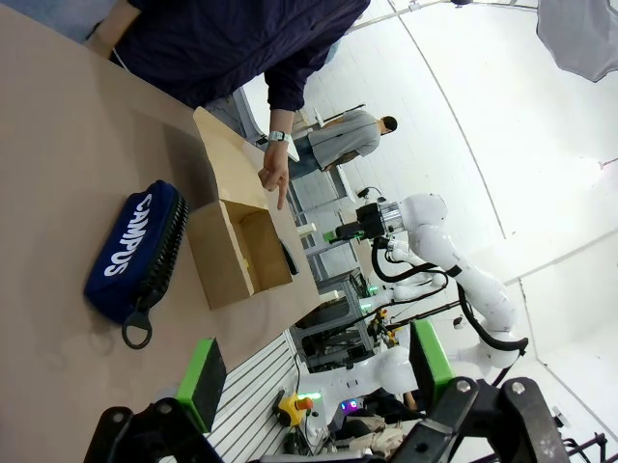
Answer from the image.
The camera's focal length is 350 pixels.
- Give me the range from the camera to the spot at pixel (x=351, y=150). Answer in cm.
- 299.6 centimeters
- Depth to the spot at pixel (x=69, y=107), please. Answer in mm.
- 397 millimeters
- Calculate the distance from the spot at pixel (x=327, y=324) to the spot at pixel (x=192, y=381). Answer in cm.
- 259.0 centimeters
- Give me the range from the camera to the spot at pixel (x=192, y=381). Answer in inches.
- 4.7 inches
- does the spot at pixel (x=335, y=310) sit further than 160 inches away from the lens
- no
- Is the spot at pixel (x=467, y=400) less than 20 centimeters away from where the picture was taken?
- yes
